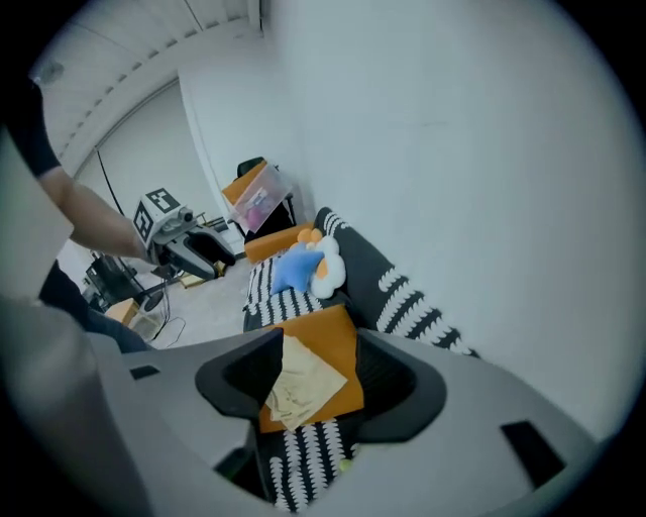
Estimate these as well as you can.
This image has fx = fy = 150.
> What is the depth value of the shorts at (x=304, y=385)?
roughly 314 mm
> Of the spot at (x=238, y=225) and the spot at (x=311, y=252), which is a longer way from the camera?
the spot at (x=238, y=225)
> Q: distance between the shorts at (x=304, y=385) and the spot at (x=238, y=225)?
roughly 1471 mm
> Tell me which of the spot at (x=336, y=219) and the spot at (x=312, y=387) is more distant from the lens.
the spot at (x=336, y=219)
> From where this photo was taken, how far away is the spot at (x=261, y=159)?
roughly 1391 mm
> Which one is closer up, the spot at (x=394, y=313) or the spot at (x=212, y=226)?
the spot at (x=394, y=313)
> Roughly how far is the spot at (x=212, y=226) from the spot at (x=336, y=219) in the actual scene?
roughly 1737 mm
